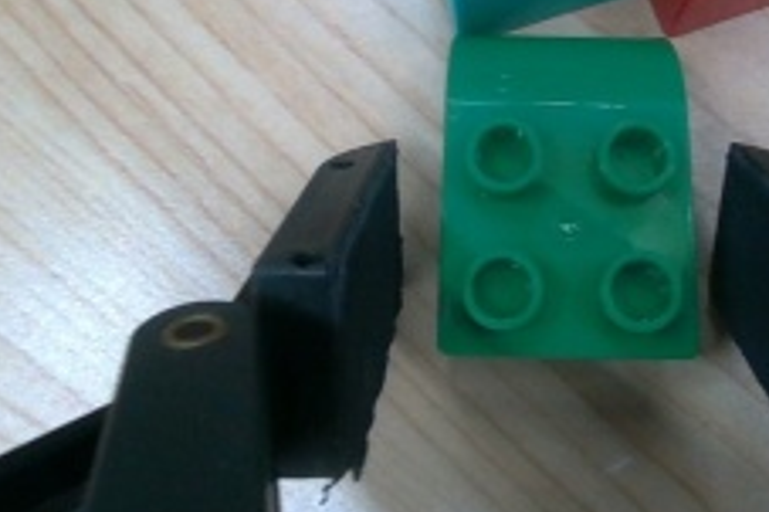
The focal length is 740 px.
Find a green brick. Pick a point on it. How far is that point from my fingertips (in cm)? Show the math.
Where the fingertips would meet: pixel (544, 211), depth: about 11.2 cm
Green brick: pixel (570, 249), depth: about 8.0 cm
Ahead = object depth - fingertip depth = 8.0 - 11.2 = -3.2 cm
Right of the fingertips: about 0.0 cm
Down from the fingertips: about 0.2 cm
Total distance = sqrt(ahead^2 + right^2 + down^2) = sqrt((-3.2)^2 + 0.0^2 + 0.2^2) = 3.2 cm
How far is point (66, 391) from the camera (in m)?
0.11
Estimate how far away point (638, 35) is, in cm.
11.9
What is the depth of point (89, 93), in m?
0.12
